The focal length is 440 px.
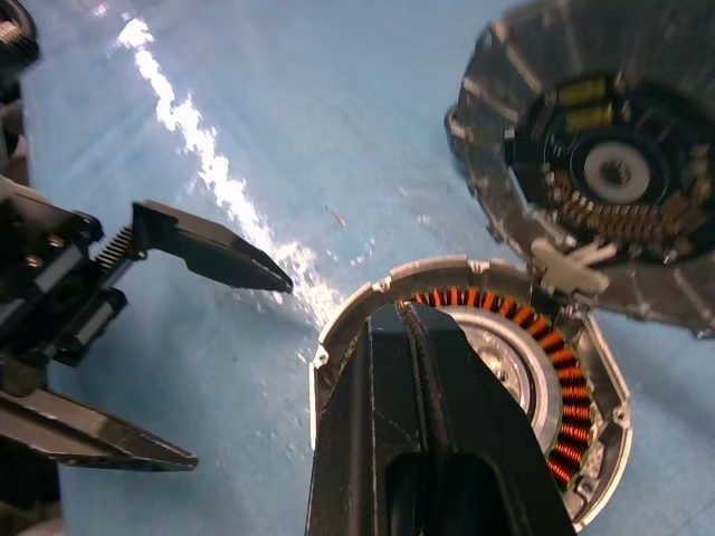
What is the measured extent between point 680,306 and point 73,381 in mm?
255

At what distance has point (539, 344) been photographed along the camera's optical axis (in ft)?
0.478

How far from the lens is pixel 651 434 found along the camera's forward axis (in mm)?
146

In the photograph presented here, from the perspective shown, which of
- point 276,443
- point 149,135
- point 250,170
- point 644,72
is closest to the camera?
point 644,72

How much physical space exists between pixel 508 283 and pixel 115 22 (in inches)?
21.28

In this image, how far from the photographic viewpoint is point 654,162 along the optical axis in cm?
10.4

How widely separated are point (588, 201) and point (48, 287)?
0.182 m

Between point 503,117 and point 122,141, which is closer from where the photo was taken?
point 503,117

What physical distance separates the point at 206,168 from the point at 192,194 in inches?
0.97

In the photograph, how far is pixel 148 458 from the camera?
13.9cm

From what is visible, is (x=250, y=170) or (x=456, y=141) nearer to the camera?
(x=456, y=141)

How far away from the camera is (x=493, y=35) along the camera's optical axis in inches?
4.36

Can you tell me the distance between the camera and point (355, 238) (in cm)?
22.8

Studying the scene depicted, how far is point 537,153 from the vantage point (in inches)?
4.95

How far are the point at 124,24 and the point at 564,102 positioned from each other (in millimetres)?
530

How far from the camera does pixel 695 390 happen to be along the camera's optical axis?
150 mm

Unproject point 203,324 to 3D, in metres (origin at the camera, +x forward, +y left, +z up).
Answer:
(0.218, 0.074, -0.028)

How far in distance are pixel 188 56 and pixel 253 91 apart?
0.110 metres

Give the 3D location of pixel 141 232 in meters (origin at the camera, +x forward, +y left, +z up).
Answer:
(0.198, 0.096, 0.016)

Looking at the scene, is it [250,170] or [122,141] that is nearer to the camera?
[250,170]

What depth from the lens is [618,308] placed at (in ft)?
0.435

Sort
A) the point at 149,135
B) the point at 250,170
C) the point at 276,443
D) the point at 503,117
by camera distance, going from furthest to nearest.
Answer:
the point at 149,135, the point at 250,170, the point at 276,443, the point at 503,117

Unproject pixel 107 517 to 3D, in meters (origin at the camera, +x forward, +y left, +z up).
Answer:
(0.177, 0.100, -0.101)
